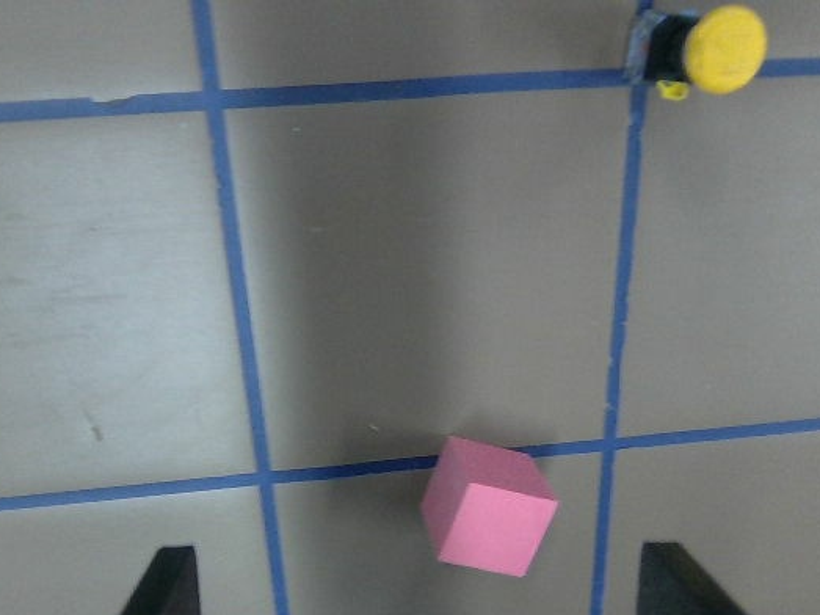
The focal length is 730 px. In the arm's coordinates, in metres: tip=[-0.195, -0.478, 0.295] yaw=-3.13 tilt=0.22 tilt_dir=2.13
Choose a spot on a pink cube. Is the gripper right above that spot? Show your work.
Pink cube: at (489, 505)
Spot straight below the gripper: (335, 247)
Gap right in the image ≈ 0.084 m
Gap up in the image ≈ -0.148 m
Image right, in the arm's axes = (cos(yaw), sin(yaw)) = (cos(-3.13), sin(-3.13)) = (-1.000, -0.012)
Image up, in the arm's axes = (-sin(yaw), cos(yaw)) = (0.012, -1.000)
Move = gap right × image right + gap up × image up = 0.084 × (-1.000, -0.012) + (-0.148) × (0.012, -1.000) = (-0.086, 0.147) m
New position = tip + move = (-0.195, -0.478) + (-0.086, 0.147) = (-0.281, -0.331) m
Length of the move = √((-0.086)² + 0.147²) = 0.170 m
Lined up (within 0.02 m)? 0.170 ≥ 0.02, so no
